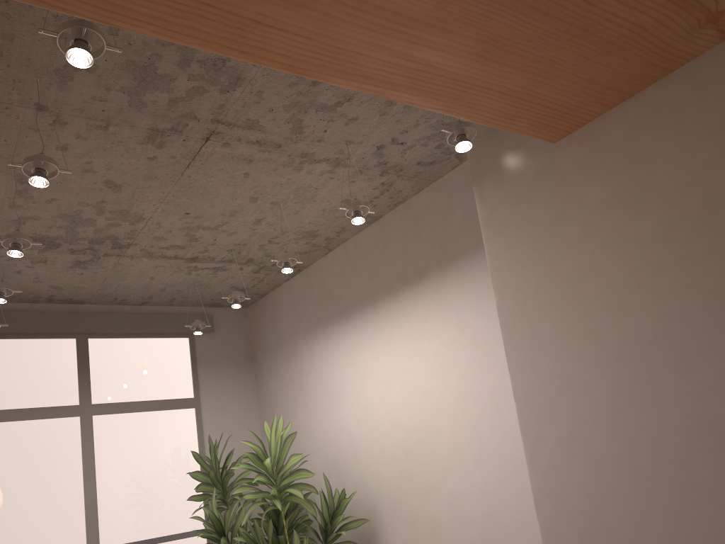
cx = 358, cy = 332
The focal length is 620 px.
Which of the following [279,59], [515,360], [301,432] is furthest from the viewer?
[301,432]

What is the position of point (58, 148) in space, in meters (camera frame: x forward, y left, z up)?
(3.10, 1.49, 0.92)

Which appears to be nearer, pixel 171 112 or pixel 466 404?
pixel 171 112

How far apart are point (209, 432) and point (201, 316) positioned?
114 centimetres

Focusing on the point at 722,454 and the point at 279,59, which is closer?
the point at 279,59

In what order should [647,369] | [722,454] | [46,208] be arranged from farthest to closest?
[46,208] > [647,369] > [722,454]

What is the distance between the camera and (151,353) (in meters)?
5.85

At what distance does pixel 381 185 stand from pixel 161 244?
167 centimetres

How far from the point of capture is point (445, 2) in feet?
5.27

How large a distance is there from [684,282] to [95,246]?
375 centimetres

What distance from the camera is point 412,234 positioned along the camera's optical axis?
4.31 metres

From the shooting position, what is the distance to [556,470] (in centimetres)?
247

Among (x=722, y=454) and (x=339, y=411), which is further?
(x=339, y=411)

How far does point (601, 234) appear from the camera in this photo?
231cm

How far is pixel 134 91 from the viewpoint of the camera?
108 inches

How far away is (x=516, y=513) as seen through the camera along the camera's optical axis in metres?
3.56

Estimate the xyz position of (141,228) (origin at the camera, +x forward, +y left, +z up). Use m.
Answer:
(4.18, 1.45, 0.70)

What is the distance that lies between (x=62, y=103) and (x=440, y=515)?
125 inches

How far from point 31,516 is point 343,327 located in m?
2.91

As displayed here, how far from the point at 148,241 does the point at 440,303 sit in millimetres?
2098

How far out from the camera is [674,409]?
208cm

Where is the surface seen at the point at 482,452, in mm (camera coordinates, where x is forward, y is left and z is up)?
(3775, -752, -722)

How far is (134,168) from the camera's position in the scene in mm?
3404
